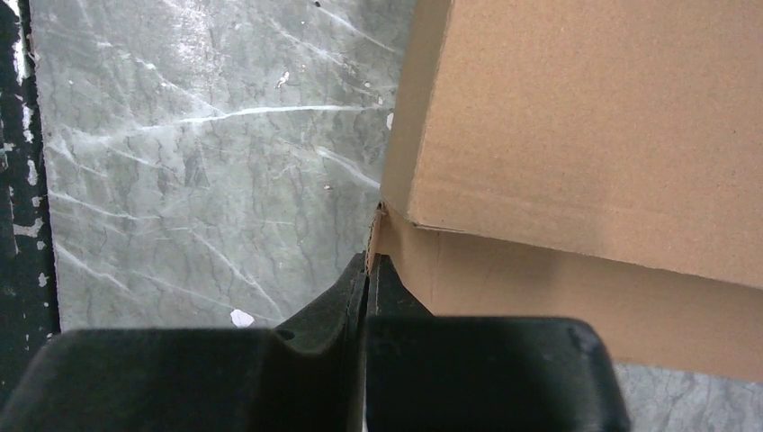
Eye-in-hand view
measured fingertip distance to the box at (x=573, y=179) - 7.6 cm.
